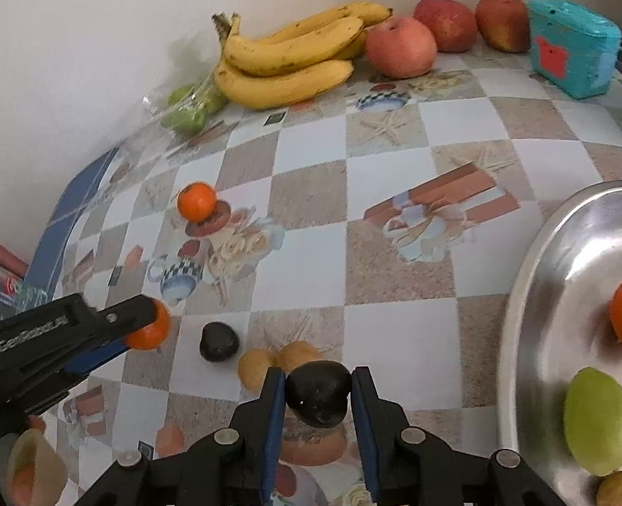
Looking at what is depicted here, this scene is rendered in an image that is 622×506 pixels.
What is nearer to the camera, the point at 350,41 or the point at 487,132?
the point at 487,132

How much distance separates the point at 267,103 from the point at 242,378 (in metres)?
0.289

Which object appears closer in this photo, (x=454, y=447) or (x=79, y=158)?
(x=454, y=447)

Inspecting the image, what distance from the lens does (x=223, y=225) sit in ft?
0.888

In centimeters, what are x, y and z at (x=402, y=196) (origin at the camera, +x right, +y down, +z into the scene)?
(6.3, -4.1, 21.4)

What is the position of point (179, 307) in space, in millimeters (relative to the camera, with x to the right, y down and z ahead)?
(-109, 43, 245)

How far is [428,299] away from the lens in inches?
6.77

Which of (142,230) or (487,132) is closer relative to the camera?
(487,132)

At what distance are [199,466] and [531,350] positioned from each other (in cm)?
15.1

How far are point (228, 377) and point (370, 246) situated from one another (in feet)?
0.419

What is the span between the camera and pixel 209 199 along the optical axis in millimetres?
272

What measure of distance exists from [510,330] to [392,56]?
0.266 meters

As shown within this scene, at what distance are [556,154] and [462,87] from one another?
11.5 centimetres

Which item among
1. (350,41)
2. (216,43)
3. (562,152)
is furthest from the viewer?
(216,43)

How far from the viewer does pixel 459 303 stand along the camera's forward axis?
0.164 m

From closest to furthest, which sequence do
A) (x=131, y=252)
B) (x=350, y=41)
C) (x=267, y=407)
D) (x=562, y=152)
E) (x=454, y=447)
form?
(x=267, y=407) → (x=454, y=447) → (x=562, y=152) → (x=350, y=41) → (x=131, y=252)

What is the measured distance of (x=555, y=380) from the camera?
119 millimetres

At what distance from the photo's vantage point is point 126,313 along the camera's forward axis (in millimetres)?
155

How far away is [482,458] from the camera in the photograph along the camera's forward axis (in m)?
0.063

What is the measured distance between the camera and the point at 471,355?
0.147 metres

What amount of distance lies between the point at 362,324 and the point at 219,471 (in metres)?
0.132

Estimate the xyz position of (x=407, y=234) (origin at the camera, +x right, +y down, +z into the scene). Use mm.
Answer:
(62, -13, 198)

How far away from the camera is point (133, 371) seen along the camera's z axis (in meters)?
0.232
